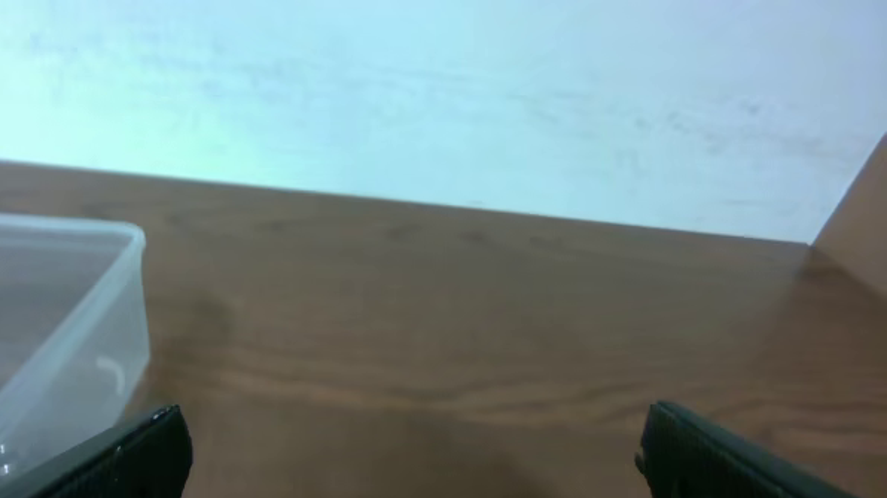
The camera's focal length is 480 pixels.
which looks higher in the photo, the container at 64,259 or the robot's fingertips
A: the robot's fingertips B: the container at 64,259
B

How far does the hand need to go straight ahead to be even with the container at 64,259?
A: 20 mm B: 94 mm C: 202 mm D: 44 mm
C

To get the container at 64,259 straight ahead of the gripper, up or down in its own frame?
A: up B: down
B

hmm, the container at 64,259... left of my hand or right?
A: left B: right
A

